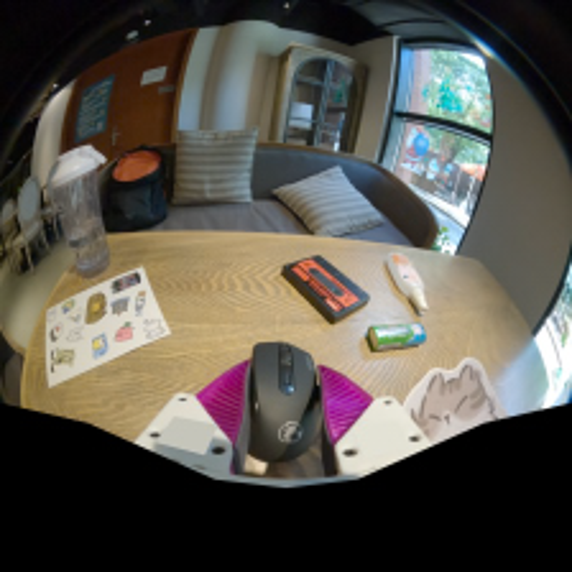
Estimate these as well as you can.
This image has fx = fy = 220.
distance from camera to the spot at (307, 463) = 15.1 centimeters.
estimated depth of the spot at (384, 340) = 25.4 centimeters.
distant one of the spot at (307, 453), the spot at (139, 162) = The spot at (139, 162).
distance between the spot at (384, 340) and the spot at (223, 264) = 26.6 centimeters.
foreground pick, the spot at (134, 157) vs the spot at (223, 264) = The spot at (223, 264).
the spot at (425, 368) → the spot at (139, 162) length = 133.2 centimeters.
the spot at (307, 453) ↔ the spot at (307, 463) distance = 1.1 centimeters.
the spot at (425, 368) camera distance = 24.3 centimeters.
